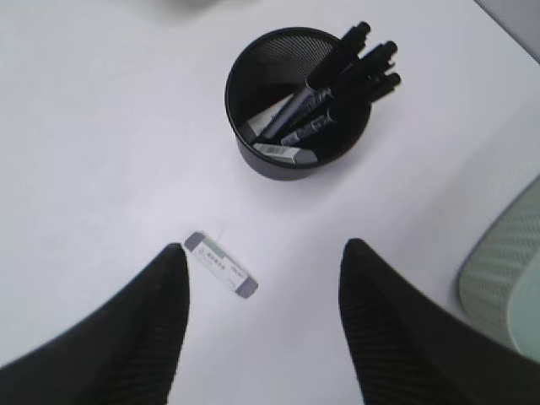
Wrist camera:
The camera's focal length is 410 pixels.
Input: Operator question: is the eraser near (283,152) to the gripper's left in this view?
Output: No
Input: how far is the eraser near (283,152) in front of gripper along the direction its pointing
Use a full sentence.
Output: Depth-wise, along the approach, the eraser near (283,152) lies in front of the fingers by 14.2 centimeters.
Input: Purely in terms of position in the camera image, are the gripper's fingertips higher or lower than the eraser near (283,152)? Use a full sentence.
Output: The gripper's fingertips are lower in the camera image.
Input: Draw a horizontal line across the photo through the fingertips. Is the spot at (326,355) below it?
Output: Yes.
